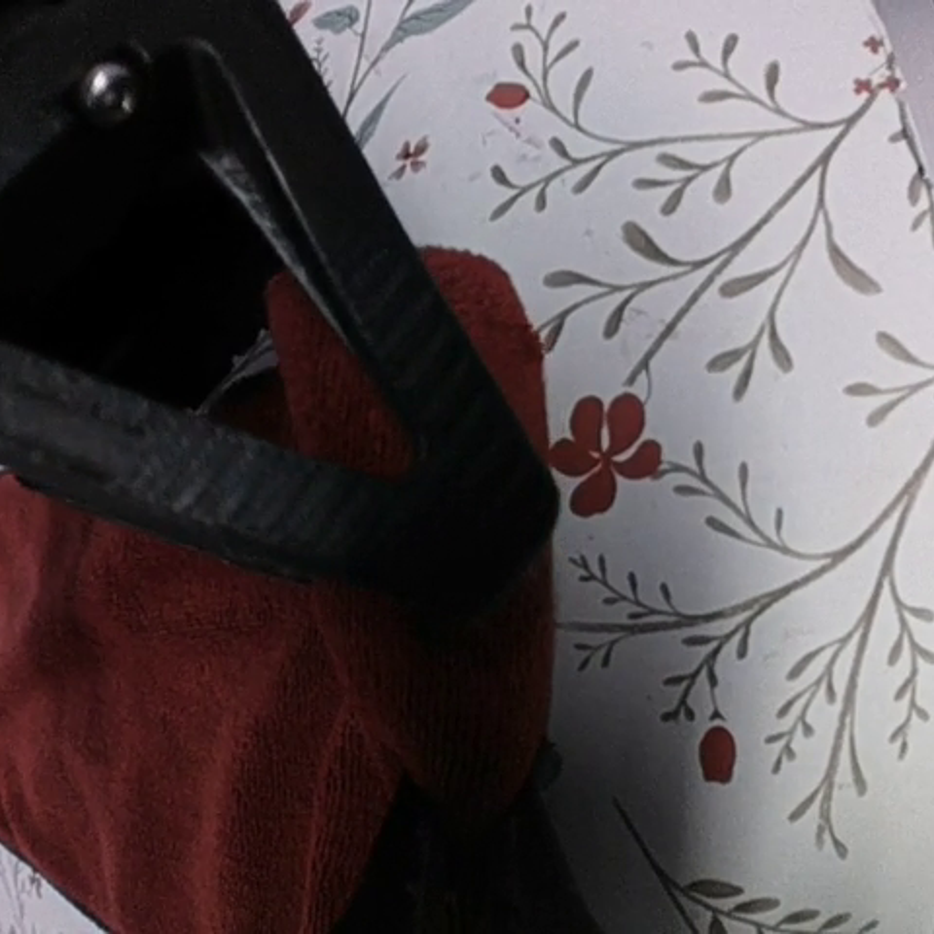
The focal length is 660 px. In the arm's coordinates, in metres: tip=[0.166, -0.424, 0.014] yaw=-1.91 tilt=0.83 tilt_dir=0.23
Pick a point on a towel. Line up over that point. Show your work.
Towel: pixel (191, 734)
Going straight down, the gripper lands at: (492, 781)
Offset right in the picture: about -0.067 m
Offset up in the picture: about 0.000 m
Picture right, in the arm's axes = (cos(yaw), sin(yaw)) = (cos(-1.91), sin(-1.91)) = (-0.333, -0.943)
Picture up, in the arm's axes = (-sin(yaw), cos(yaw)) = (0.943, -0.333)
Move = offset right * picture right + offset up * picture up = -0.067 * (-0.333, -0.943) + 0.000 * (0.943, -0.333) = (0.022, 0.063) m
New position = tip + move = (0.166, -0.424) + (0.022, 0.063) = (0.188, -0.361) m
Distance to move = sqrt(0.022^2 + 0.063^2) = 0.067 m
Lined up before the move (within 0.02 m)? 0.067 >= 0.02, so no
